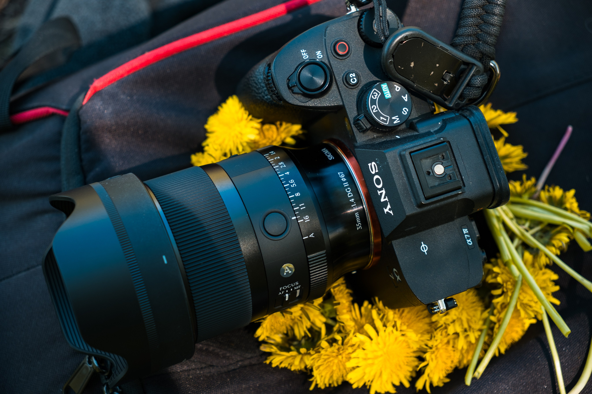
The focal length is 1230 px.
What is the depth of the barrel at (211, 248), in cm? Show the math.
Edges: (51, 296), (367, 187)
True size ≈ 14.6 cm
Size in pixels = √((367 - 51)² + (296 - 187)²) = 334 px
Distance from the camera = focal length × true size / size in pixels = 1230 × 14.6 / 334 = 53.8 cm
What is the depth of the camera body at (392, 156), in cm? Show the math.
Edges: (315, 26), (479, 282)
True size ≈ 13.8 cm
Size in pixels = √((479 - 315)² + (282 - 26)²) = 304 px
Distance from the camera = focal length × true size / size in pixels = 1230 × 13.8 / 304 = 55.8 cm
